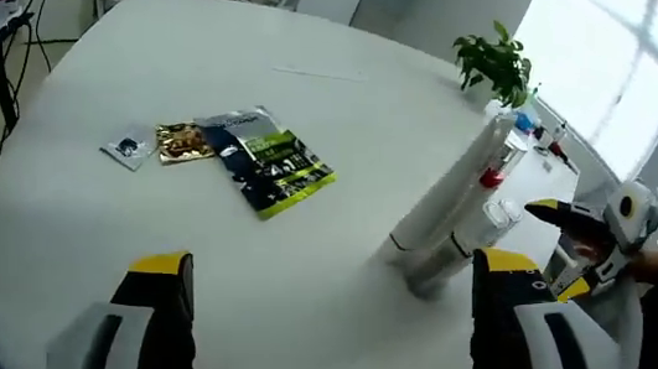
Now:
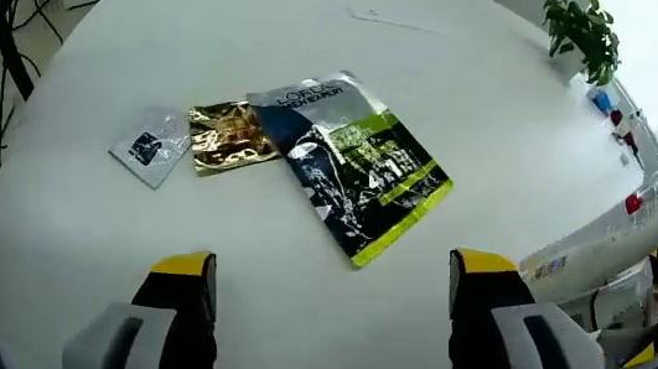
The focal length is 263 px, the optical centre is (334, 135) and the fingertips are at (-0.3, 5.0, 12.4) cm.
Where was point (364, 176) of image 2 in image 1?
[269, 167]
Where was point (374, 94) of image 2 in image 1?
[280, 121]
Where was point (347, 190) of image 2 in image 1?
[257, 174]
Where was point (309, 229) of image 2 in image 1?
[231, 198]
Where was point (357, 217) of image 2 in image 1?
[264, 190]
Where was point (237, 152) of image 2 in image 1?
[187, 152]
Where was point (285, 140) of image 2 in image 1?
[218, 146]
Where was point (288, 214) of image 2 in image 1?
[218, 190]
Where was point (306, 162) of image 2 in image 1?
[231, 158]
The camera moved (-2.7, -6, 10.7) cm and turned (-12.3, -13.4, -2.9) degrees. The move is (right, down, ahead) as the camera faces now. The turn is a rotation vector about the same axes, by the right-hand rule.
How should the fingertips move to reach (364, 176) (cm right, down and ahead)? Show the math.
In image 1: (269, 167)
Lens distortion: small
With the camera's turn undone = (269, 167) rotated by (12.3, 13.4, 2.9) degrees = (332, 108)
Shift in y = 108 - 176 = -68 px
Pixels from centre = 108 - 135 = -27 px
Depth = (focal length * move down - pixels from centre * move ahead) / shift = (263 * (-6) - (-27) * 10.7) / (-68) = (-1578 - (-288.9)) / (-68) = -1289.1 / (-68) = 19.0 cm
Right of the camera = (x - centre x) * depth / focal length = (364 - 334) * 19.0 / 263 = 2.2 cm
Down from the camera = (y - centre y) * depth / focal length = (176 - 135) * 19.0 / 263 = 3.0 cm
From the fingertips = (right, down, depth) - fingertips = (2.2, 3.0, 19.0) - (-0.3, 5.0, 12.4) = (2.5, -2.0, 6.6) cm
Between the fingers? no
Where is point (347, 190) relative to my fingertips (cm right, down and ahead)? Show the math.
In image 1: (257, 174)
Lens distortion: small
With the camera's turn undone = (257, 174) rotated by (12.3, 13.4, 2.9) degrees = (321, 114)
Shift in y = 114 - 190 = -76 px
Pixels from centre = 114 - 135 = -21 px
Depth = (focal length * move down - pixels from centre * move ahead) / shift = (263 * (-6) - (-21) * 10.7) / (-76) = (-1578 - (-224.7)) / (-76) = -1353.3 / (-76) = 17.8 cm
Right of the camera = (x - centre x) * depth / focal length = (347 - 334) * 17.8 / 263 = 0.9 cm
Down from the camera = (y - centre y) * depth / focal length = (190 - 135) * 17.8 / 263 = 3.7 cm
From the fingertips = (right, down, depth) - fingertips = (0.9, 3.7, 17.8) - (-0.3, 5.0, 12.4) = (1.2, -1.3, 5.4) cm
Between the fingers? no
